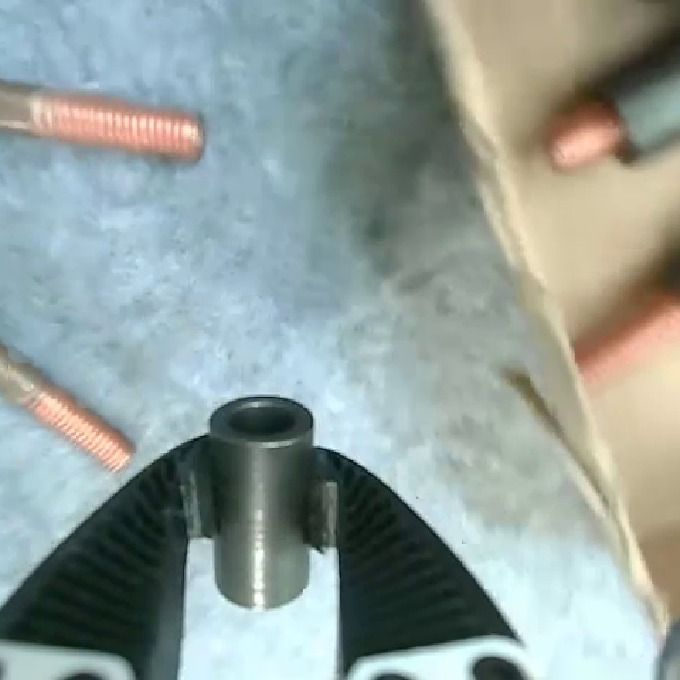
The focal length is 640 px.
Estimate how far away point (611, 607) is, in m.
0.18
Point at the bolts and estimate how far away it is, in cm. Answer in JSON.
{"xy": [585, 138], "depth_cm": 11.1}
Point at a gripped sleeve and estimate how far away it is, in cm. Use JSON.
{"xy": [262, 496], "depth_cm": 11.1}
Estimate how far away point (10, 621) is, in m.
0.08
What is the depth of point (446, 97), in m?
0.12
